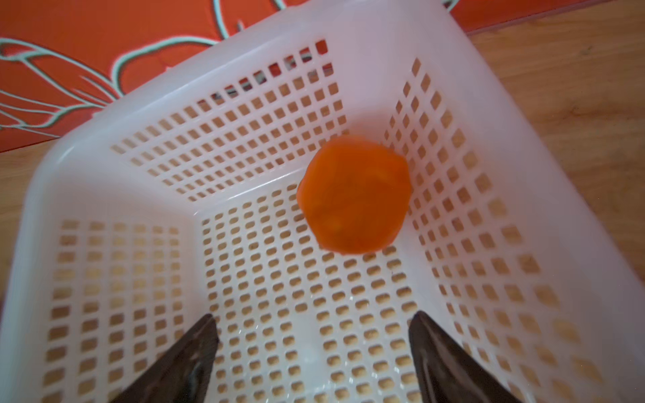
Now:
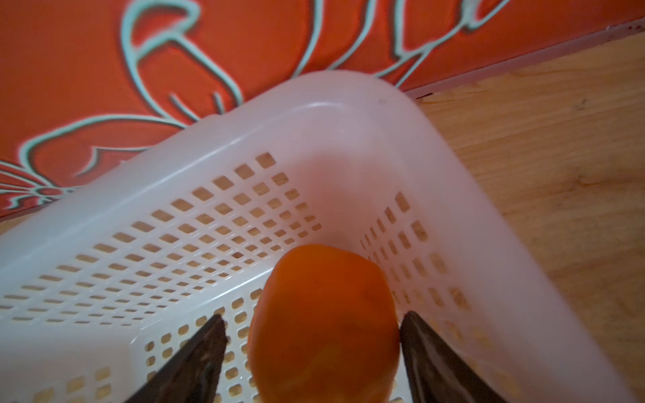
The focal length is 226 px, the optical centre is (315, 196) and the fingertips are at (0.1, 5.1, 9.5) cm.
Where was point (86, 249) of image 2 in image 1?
[179, 110]
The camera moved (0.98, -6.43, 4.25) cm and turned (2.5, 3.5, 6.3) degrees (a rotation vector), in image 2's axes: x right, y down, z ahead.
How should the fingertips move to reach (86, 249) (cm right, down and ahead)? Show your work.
In image 1: (179, 110)
Lens distortion: small, but non-square pixels can throw off triangulation
Depth by eye ≈ 10.8 cm
Right of the camera = (x − centre x) × depth ÷ focal length = (86 − 315) × 10.8 ÷ 226 = -10.9 cm
Down from the camera = (y − centre y) × depth ÷ focal length = (249 − 196) × 10.8 ÷ 226 = 2.5 cm
Offset = (right, down, depth) − fingertips = (-10.9, 2.5, 10.8) − (0.1, 5.1, 9.5) = (-11.0, -2.6, 1.3) cm
Would the fingertips close on that exact spot? no
